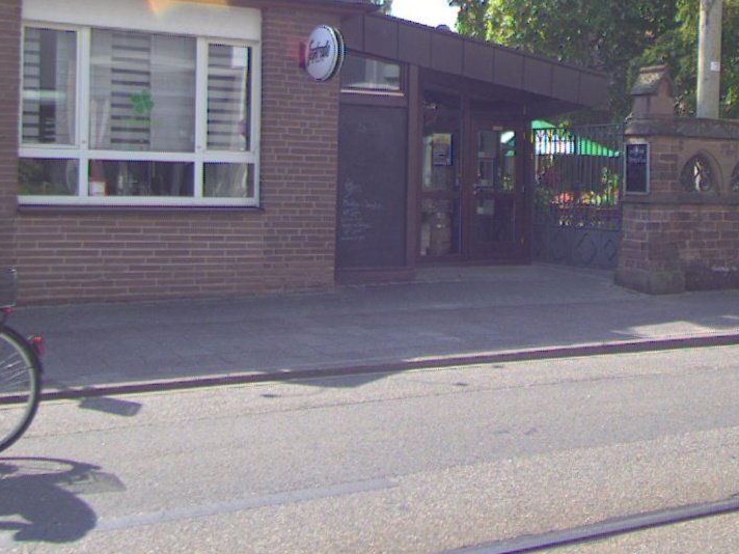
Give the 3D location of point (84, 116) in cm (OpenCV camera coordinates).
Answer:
(-316, -171, 1132)

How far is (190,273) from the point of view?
11579 mm

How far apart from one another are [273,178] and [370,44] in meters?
2.20

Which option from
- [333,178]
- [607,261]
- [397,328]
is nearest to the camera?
[397,328]

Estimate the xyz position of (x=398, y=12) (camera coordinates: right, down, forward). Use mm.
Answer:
(363, -3222, 12727)

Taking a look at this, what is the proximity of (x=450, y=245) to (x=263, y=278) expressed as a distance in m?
3.95

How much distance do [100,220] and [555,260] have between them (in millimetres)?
7044

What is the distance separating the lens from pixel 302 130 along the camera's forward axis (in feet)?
39.6

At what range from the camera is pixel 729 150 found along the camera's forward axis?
46.2 ft

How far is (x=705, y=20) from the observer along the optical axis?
14580mm

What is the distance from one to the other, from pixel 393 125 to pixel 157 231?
3.39 meters

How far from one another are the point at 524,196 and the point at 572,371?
24.6ft

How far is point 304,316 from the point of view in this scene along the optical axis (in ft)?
33.4

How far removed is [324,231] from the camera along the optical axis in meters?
12.3

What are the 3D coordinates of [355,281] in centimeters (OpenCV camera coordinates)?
(-16, 5, 1252)

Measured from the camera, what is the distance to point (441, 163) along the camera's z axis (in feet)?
52.3

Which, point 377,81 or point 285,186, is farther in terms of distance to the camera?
point 377,81

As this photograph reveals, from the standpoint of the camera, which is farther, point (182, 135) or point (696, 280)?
point (696, 280)

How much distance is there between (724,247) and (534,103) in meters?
3.44

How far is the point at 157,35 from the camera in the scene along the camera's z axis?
38.0 feet

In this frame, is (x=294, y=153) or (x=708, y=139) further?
(x=708, y=139)

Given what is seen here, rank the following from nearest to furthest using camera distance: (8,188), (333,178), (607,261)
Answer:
1. (8,188)
2. (333,178)
3. (607,261)

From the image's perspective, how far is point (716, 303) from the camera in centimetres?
1215
